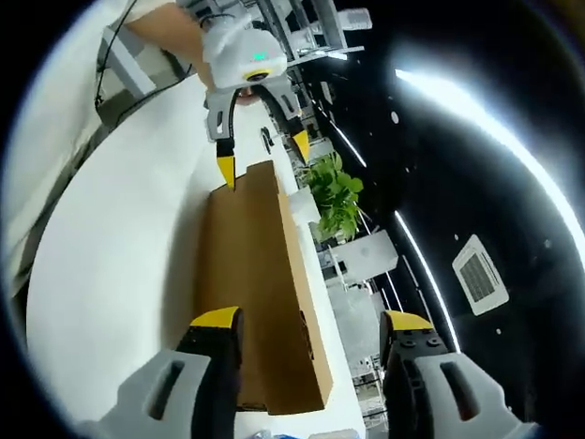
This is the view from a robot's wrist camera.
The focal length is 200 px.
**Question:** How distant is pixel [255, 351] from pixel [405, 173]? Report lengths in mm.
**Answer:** 3794 mm or so.

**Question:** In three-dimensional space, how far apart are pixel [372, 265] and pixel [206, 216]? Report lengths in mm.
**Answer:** Straight line: 5776 mm.

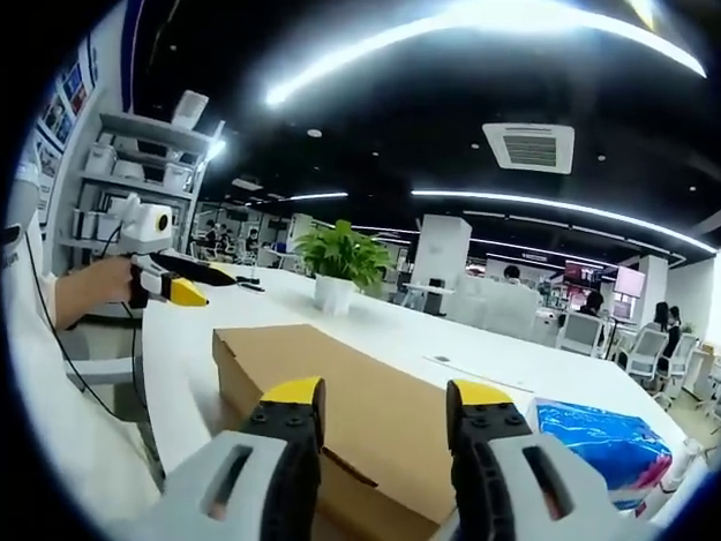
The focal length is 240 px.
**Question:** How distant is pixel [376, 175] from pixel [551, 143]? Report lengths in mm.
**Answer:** 2981 mm or so.

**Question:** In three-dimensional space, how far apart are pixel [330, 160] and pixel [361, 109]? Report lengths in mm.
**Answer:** Straight line: 1625 mm.

